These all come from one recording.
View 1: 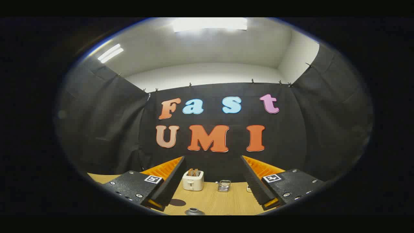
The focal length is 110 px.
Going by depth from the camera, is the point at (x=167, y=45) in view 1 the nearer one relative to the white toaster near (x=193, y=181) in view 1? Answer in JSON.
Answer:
{"result": false}
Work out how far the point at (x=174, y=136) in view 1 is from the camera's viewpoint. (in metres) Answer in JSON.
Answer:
{"result_m": 1.013}
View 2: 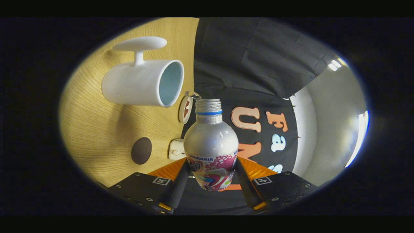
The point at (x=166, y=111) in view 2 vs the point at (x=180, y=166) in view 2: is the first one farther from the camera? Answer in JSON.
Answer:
{"result": true}
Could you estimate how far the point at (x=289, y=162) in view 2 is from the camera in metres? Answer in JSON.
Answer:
{"result_m": 0.775}
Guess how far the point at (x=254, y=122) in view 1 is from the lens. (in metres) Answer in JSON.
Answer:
{"result_m": 0.944}
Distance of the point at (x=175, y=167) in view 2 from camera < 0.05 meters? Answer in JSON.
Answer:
{"result": false}
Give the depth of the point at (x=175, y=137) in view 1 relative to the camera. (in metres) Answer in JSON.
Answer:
{"result_m": 1.006}
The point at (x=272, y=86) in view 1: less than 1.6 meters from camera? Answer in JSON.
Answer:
{"result": true}
